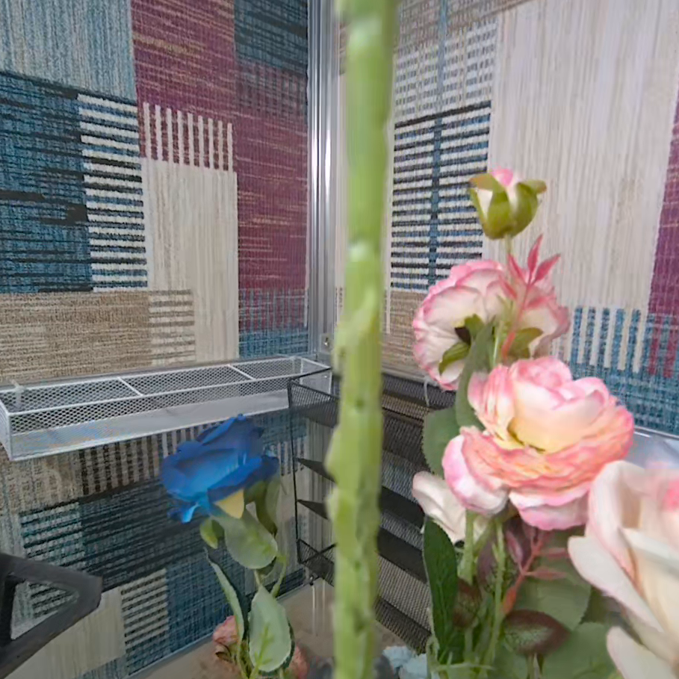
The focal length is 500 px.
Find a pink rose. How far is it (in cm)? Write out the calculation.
Location: (559, 427)
Edge pixels: (516, 507), (567, 367)
Size in the image = √((567 - 516)² + (507 - 367)²) = 149 px
Actual size ≈ 5.6 cm
Depth = focal length × actual size / size in the image = 500 × 5.6 / 149 = 18.8 cm
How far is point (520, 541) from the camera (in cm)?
21.6
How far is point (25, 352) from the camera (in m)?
0.60
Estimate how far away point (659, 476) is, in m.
0.17
